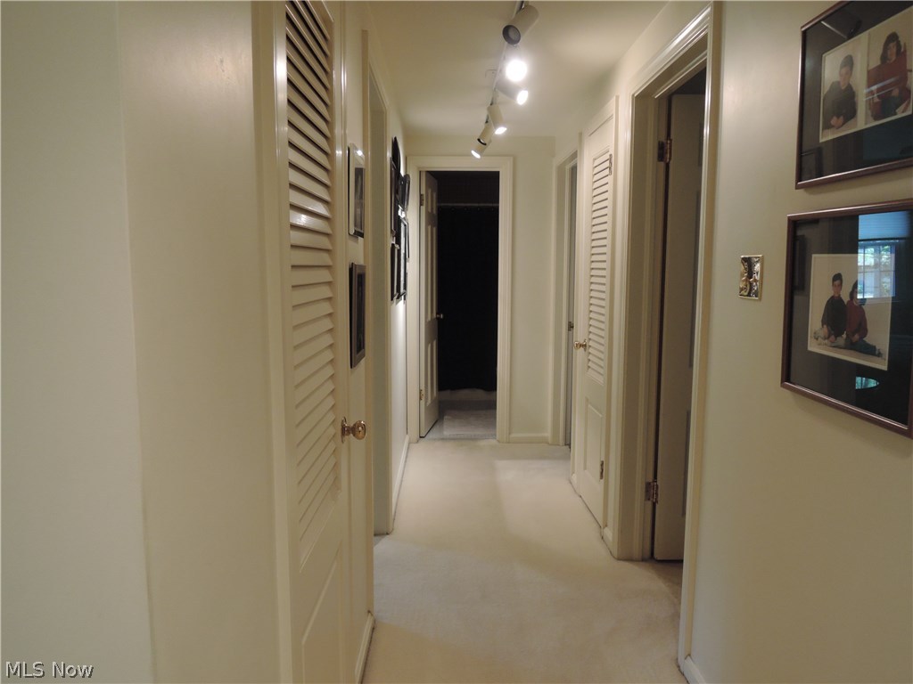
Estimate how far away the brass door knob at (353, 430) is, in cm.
166.6
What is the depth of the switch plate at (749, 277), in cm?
167.0
